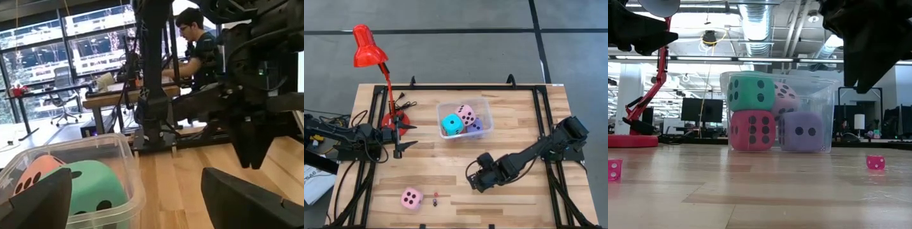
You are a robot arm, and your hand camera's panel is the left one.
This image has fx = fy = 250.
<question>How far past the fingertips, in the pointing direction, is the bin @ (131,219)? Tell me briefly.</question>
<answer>4 in along the approach axis.</answer>
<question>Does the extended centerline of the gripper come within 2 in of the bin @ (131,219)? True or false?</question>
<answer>false</answer>
